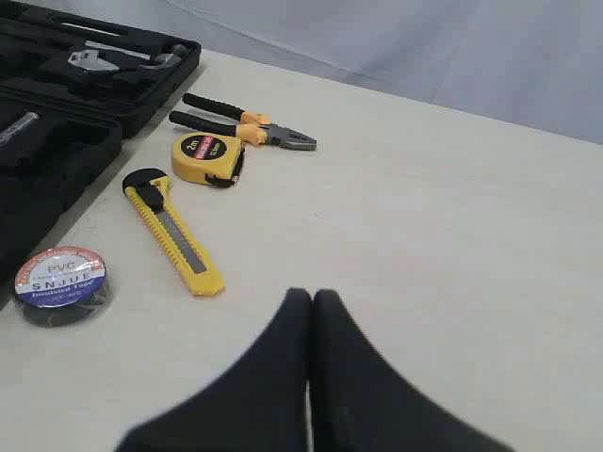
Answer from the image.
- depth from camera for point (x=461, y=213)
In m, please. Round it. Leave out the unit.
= 0.44
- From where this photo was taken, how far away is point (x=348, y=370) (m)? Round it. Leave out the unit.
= 0.08
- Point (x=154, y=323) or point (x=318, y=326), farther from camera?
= point (x=154, y=323)
